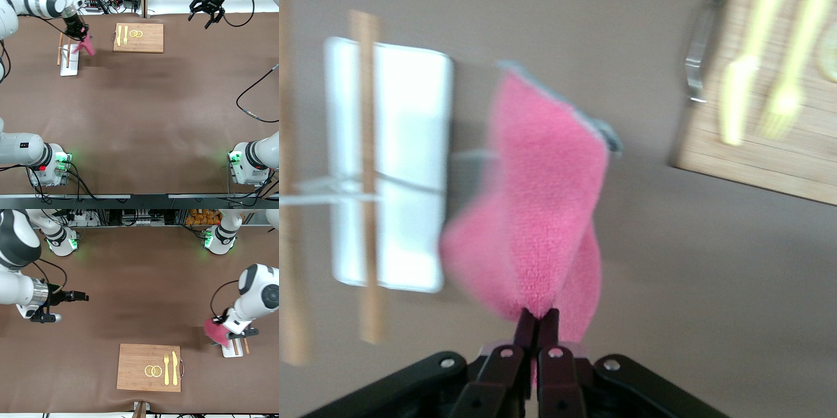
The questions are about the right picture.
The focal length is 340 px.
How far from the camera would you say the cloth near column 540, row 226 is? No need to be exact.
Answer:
around 145 mm
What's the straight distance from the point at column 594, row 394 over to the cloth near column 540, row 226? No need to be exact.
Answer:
around 67 mm
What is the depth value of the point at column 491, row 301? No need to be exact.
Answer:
around 166 mm
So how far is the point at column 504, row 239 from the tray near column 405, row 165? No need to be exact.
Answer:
around 229 mm
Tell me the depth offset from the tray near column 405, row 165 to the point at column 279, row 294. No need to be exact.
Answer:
around -106 mm
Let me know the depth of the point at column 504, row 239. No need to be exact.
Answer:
around 151 mm
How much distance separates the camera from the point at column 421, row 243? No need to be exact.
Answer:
around 351 mm
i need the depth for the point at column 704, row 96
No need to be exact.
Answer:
around 324 mm
